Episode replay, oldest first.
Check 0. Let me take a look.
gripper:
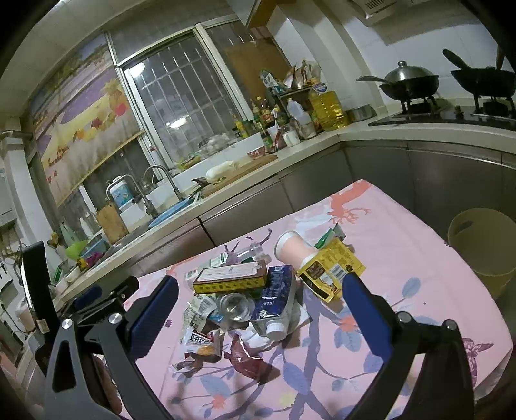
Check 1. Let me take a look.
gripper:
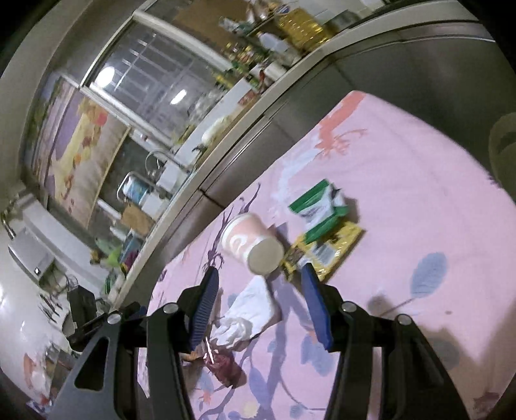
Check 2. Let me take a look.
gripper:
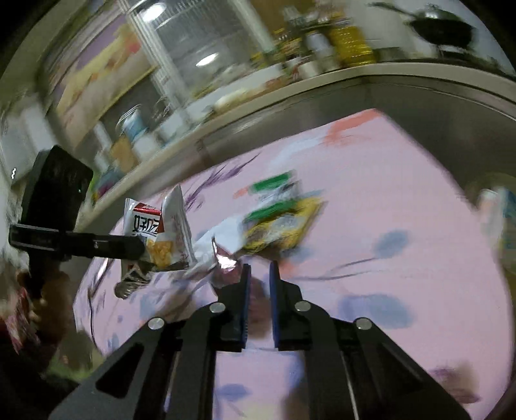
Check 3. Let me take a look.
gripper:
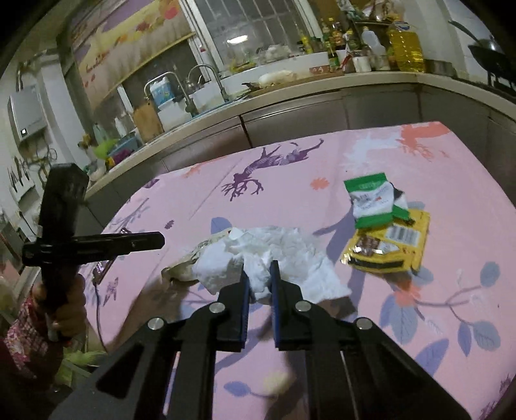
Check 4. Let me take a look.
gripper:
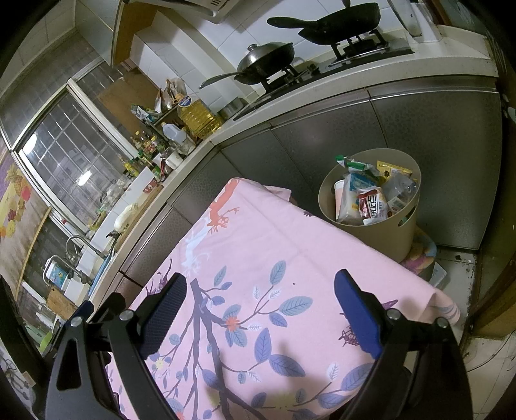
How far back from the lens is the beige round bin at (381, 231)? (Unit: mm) Close to 271 mm.
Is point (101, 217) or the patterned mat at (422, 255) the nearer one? The patterned mat at (422, 255) is closer to the camera.
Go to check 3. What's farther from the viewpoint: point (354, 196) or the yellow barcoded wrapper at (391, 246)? The more distant is point (354, 196).
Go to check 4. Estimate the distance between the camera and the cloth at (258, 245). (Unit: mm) 361 mm from the camera.
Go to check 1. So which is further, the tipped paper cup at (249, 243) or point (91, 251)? Point (91, 251) is more distant.
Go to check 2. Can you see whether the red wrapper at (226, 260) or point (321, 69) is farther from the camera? My answer is point (321, 69).
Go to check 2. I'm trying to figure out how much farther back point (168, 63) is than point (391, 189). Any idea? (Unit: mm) I'd say 771 mm.
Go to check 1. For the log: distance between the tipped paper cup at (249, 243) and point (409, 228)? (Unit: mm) The distance is about 182 mm.
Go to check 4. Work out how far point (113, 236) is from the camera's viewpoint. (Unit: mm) Approximately 973 mm.
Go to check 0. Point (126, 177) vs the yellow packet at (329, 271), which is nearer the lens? The yellow packet at (329, 271) is closer to the camera.
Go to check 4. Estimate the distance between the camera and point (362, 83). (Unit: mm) It's about 326 mm away.
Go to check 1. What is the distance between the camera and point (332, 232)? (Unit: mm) 210 mm, roughly.
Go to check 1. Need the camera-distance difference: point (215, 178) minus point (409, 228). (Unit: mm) By about 597 mm.
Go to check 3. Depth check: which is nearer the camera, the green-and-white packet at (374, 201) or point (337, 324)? Looks like point (337, 324).
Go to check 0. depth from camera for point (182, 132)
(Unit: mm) Depth: 1269 mm.
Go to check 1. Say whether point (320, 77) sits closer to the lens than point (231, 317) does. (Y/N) N
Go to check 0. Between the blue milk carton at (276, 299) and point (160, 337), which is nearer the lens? That's the blue milk carton at (276, 299).
